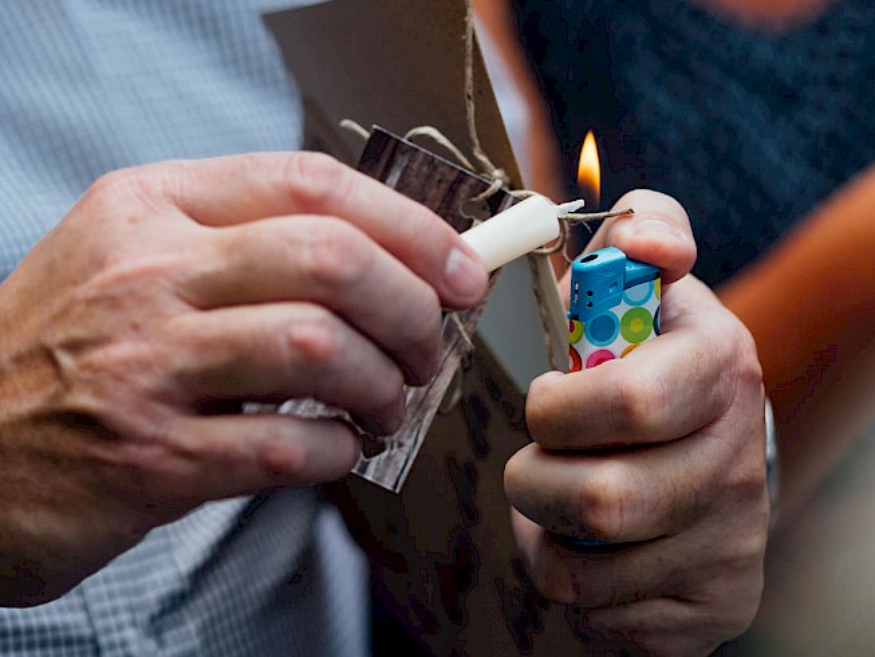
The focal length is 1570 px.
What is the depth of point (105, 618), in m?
0.478
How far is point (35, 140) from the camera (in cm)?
52.1
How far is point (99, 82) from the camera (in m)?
0.536
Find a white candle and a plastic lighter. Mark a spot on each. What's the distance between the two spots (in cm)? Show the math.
White candle: pixel (517, 229), depth: about 36.9 cm
Plastic lighter: pixel (610, 307), depth: about 37.6 cm
Gap across the image: about 2.9 cm
Depth gap = 37.6 - 36.9 = 0.7 cm
Straight-line distance = sqrt(gap across the image^2 + depth gap^2) = sqrt(2.9^2 + 0.7^2) = 3.0 cm
